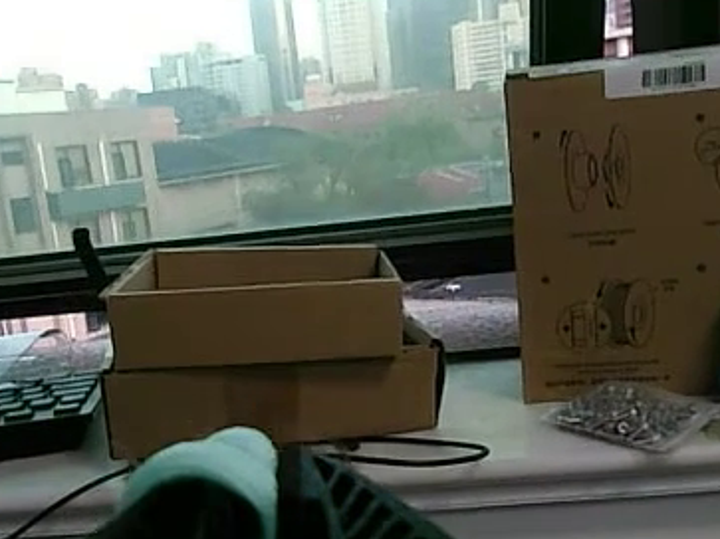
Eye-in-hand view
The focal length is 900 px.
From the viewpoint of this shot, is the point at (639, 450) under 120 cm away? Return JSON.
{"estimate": true}
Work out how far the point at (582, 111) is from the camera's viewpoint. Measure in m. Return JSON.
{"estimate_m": 0.55}
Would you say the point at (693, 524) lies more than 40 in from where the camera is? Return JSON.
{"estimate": false}
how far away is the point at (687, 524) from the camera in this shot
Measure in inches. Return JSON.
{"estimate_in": 19}
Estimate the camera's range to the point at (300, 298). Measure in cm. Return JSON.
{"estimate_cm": 52}
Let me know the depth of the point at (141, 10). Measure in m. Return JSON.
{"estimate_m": 0.86}
